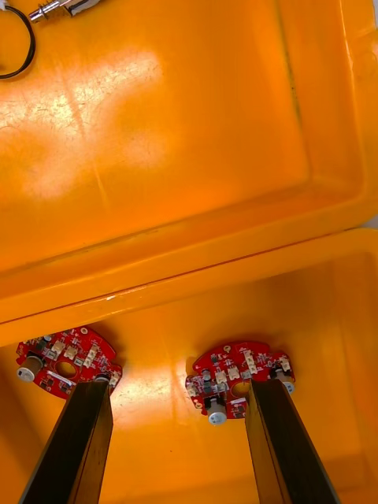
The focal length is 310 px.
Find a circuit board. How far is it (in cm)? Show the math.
Location: (220, 370)
Opposite edges: (192, 401), (285, 354)
Size in the image = sqrt((285 - 192)**2 + (401 - 354)**2) = 104 px
Actual size ~ 9.2 cm
Distance = focal length * actual size / size in the image = 310 * 9.2 / 104 = 27.4 cm
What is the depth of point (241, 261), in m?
0.177
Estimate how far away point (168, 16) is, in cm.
20.1
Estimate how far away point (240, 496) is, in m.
0.309
